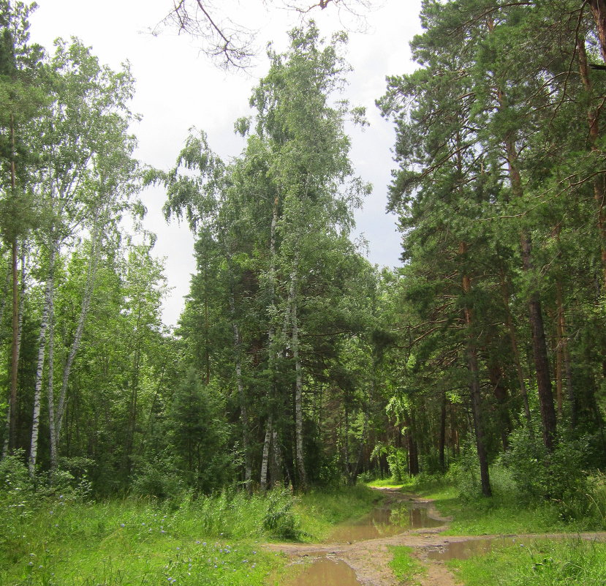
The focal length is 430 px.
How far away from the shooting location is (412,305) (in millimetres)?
16484

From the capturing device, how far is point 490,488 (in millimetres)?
15328

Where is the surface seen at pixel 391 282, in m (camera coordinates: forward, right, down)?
(18.91, 3.90, -0.48)

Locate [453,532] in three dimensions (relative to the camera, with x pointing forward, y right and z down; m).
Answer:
(11.00, 3.86, 6.14)

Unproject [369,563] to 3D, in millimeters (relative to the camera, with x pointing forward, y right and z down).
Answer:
(8008, 1241, 5046)

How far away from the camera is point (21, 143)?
1488cm

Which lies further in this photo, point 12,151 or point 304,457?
point 304,457

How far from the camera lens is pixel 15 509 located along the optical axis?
26.2 ft

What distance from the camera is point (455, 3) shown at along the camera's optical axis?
11789 mm

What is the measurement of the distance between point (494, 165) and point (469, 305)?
192 inches

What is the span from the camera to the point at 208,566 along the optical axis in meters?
6.52

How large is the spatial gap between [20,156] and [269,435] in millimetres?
14197

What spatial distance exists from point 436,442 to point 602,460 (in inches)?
1115

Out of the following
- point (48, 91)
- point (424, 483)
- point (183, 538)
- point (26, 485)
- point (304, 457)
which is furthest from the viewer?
point (424, 483)

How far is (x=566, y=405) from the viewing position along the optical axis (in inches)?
571

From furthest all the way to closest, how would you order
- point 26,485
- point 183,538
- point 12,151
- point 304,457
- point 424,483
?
1. point 424,483
2. point 304,457
3. point 12,151
4. point 26,485
5. point 183,538

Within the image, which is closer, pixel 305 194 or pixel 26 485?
pixel 26 485

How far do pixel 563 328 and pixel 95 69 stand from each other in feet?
73.9

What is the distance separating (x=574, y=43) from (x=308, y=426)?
693 inches

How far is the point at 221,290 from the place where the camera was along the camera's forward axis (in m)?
20.1

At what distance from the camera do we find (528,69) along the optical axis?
8695 millimetres

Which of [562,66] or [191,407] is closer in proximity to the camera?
[562,66]

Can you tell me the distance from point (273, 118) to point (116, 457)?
18879 millimetres
